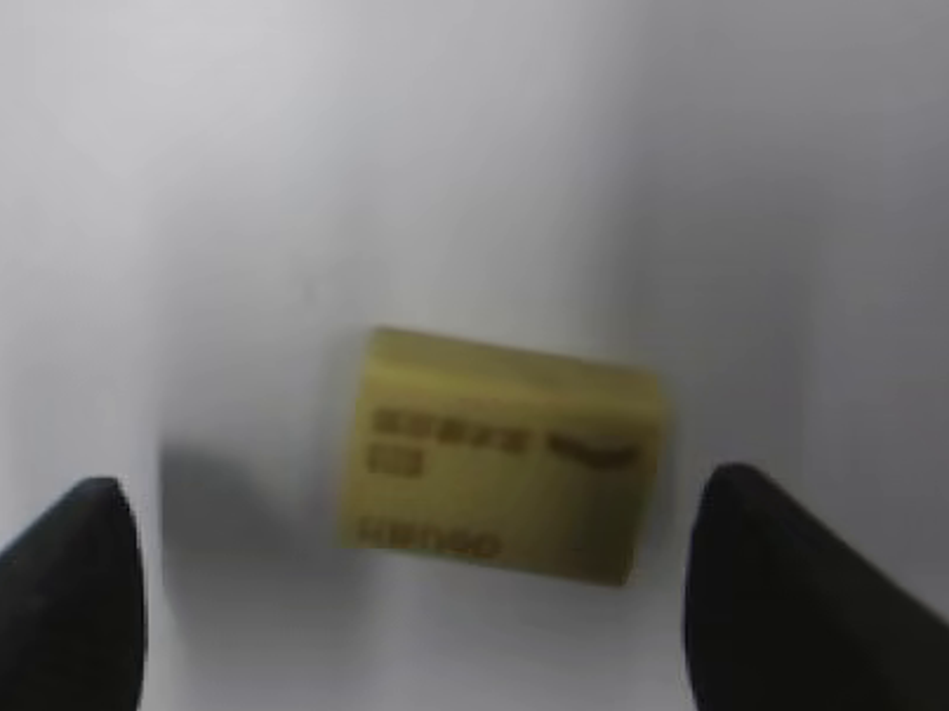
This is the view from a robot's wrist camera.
I'm teleoperating. How do I nudge the gripper in its own frame to get to the printed yellow eraser at (507, 453) (inches)? Reply in plain English.
Your fingertips get to the printed yellow eraser at (507, 453) if you move the hand 0.3 inches right, 0.6 inches up and 0.1 inches back.
